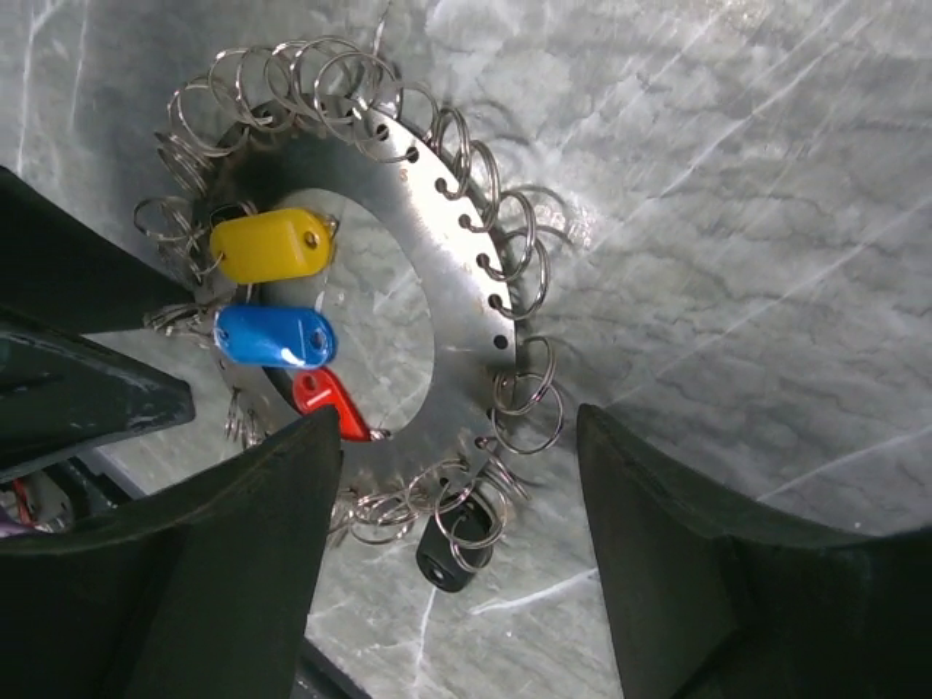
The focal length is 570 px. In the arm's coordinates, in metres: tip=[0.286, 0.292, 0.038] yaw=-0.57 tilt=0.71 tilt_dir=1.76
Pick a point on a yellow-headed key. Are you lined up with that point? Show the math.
Yellow-headed key: at (286, 243)
Spot straight below the gripper: (499, 385)
Error right in the image ~ -0.073 m
Error up in the image ~ 0.035 m
Image right, in the arm's axes = (cos(yaw), sin(yaw)) = (cos(-0.57), sin(-0.57)) = (0.842, -0.540)
Image up, in the arm's axes = (-sin(yaw), cos(yaw)) = (0.540, 0.842)
Move = error right * image right + error up * image up = -0.073 * (0.842, -0.540) + 0.035 * (0.540, 0.842) = (-0.043, 0.069) m
Target = tip + move = (0.286, 0.292) + (-0.043, 0.069) = (0.243, 0.361) m
Length of the move = sqrt((-0.043)**2 + 0.069**2) = 0.081 m
Lined up (within 0.02 m)? 0.081 >= 0.02, so no
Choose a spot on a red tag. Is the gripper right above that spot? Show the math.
Red tag: at (315, 389)
Spot straight below the gripper: (499, 385)
Error right in the image ~ -0.074 m
Error up in the image ~ -0.019 m
Image right, in the arm's axes = (cos(yaw), sin(yaw)) = (cos(-0.57), sin(-0.57)) = (0.842, -0.540)
Image up, in the arm's axes = (-sin(yaw), cos(yaw)) = (0.540, 0.842)
Move = error right * image right + error up * image up = -0.074 * (0.842, -0.540) + (-0.019) * (0.540, 0.842) = (-0.073, 0.024) m
Target = tip + move = (0.286, 0.292) + (-0.073, 0.024) = (0.213, 0.316) m
Length of the move = sqrt((-0.073)**2 + 0.024**2) = 0.077 m
Lined up (within 0.02 m)? 0.077 >= 0.02, so no
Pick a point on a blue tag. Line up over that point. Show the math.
Blue tag: at (267, 335)
Spot straight below the gripper: (499, 385)
Error right in the image ~ -0.087 m
Error up in the image ~ 0.002 m
Image right, in the arm's axes = (cos(yaw), sin(yaw)) = (cos(-0.57), sin(-0.57)) = (0.842, -0.540)
Image up, in the arm's axes = (-sin(yaw), cos(yaw)) = (0.540, 0.842)
Move = error right * image right + error up * image up = -0.087 * (0.842, -0.540) + 0.002 * (0.540, 0.842) = (-0.072, 0.049) m
Target = tip + move = (0.286, 0.292) + (-0.072, 0.049) = (0.214, 0.341) m
Length of the move = sqrt((-0.072)**2 + 0.049**2) = 0.087 m
Lined up before moving (within 0.02 m)? 0.087 >= 0.02, so no
